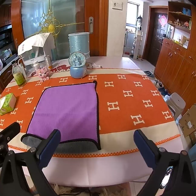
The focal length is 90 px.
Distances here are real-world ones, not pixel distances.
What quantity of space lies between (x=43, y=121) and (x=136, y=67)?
2.364 ft

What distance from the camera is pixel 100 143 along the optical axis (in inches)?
10.75

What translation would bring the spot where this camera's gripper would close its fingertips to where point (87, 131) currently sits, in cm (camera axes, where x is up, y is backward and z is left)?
(-7.0, -17.2, 3.7)

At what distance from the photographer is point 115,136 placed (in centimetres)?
29.0

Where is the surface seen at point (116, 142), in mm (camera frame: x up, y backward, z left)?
(-146, -275, -61)

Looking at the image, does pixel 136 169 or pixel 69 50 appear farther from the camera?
pixel 69 50

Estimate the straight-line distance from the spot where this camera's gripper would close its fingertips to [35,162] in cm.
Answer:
9.5

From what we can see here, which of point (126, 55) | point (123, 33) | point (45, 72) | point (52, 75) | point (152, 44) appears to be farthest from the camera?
point (126, 55)

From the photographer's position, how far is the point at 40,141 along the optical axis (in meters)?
0.25

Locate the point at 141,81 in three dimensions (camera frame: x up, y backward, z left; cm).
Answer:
(10.4, -52.2, -26.6)

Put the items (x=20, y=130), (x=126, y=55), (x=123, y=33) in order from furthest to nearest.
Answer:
(x=126, y=55) → (x=123, y=33) → (x=20, y=130)

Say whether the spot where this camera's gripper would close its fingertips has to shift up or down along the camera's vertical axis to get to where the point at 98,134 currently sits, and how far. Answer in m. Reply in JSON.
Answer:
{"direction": "down", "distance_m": 0.078}

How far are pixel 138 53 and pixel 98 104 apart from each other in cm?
321.4

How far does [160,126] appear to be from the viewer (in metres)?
0.31

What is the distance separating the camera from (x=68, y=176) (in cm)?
19.0

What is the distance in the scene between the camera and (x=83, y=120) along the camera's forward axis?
330 millimetres

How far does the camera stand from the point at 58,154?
23.7 centimetres

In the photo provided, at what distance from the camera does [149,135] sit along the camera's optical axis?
28.5 cm

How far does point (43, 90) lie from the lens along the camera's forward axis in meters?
0.44

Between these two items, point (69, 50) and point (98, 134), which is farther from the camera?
point (69, 50)

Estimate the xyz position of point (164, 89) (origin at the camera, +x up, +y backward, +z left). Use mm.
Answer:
(197, -1588, -1404)

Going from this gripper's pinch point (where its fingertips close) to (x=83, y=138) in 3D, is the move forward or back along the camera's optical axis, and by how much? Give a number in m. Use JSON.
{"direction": "forward", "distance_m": 0.136}

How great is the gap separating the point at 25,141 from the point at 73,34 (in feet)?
1.94

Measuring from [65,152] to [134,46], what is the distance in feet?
10.87

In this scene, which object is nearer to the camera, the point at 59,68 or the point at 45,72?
the point at 45,72

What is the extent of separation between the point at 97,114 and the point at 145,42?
3313mm

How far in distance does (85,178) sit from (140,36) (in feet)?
10.95
